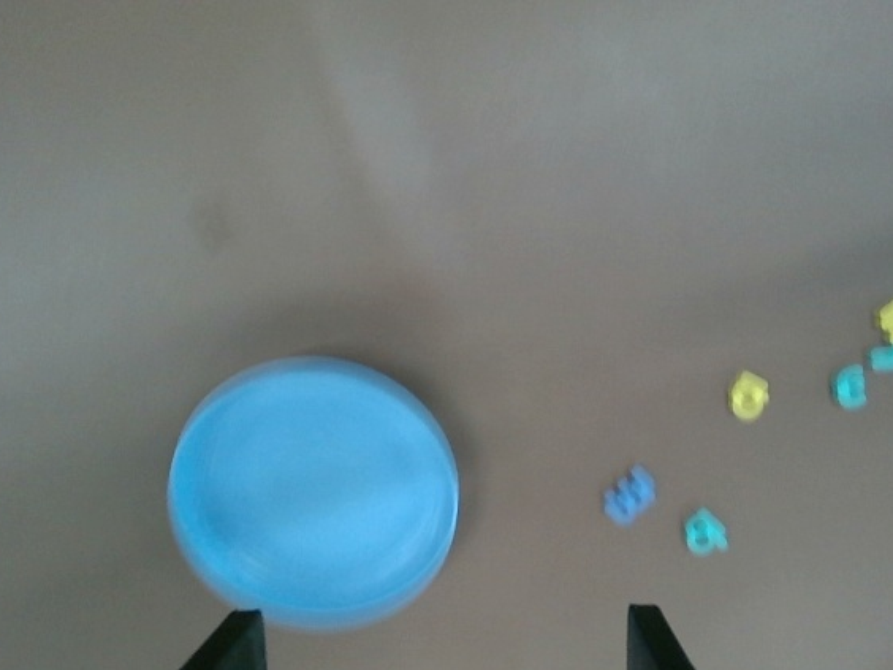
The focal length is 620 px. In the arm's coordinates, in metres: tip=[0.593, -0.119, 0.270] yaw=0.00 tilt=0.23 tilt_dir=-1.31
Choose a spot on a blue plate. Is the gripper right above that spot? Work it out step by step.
Blue plate: pixel (315, 475)
Spot straight below the gripper: (448, 357)
Error right in the picture ≈ -0.098 m
Error up in the picture ≈ -0.082 m
Picture right, in the arm's axes = (cos(yaw), sin(yaw)) = (cos(0.00), sin(0.00)) = (1.000, 0.000)
Picture up, in the arm's axes = (-sin(yaw), cos(yaw)) = (0.000, 1.000)
Move = error right × picture right + error up × picture up = -0.098 × (1.000, 0.000) + (-0.082) × (0.000, 1.000) = (-0.098, -0.082) m
New position = tip + move = (0.593, -0.119) + (-0.098, -0.082) = (0.495, -0.201) m
Distance to move = √((-0.098)² + (-0.082)²) = 0.128 m
Lined up (within 0.02 m)? 0.128 ≥ 0.02, so no
